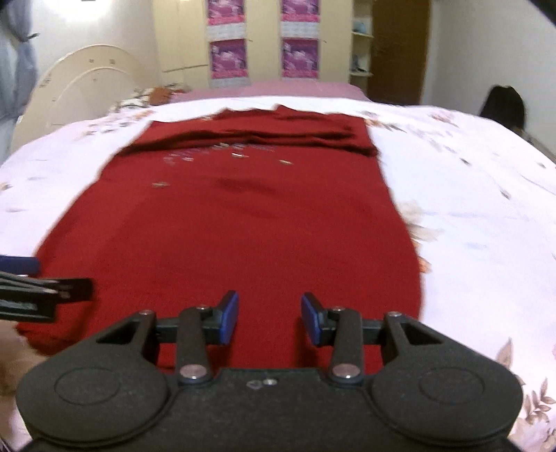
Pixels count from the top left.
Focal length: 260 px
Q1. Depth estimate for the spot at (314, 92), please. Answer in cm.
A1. 164.1 cm

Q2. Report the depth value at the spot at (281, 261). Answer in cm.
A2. 21.6 cm

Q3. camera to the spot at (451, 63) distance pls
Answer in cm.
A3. 205.5 cm

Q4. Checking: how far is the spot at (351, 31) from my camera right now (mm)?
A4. 2013 mm

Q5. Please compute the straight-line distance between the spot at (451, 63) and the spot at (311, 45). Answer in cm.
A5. 179.5 cm

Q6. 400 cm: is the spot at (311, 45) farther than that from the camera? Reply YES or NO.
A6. NO

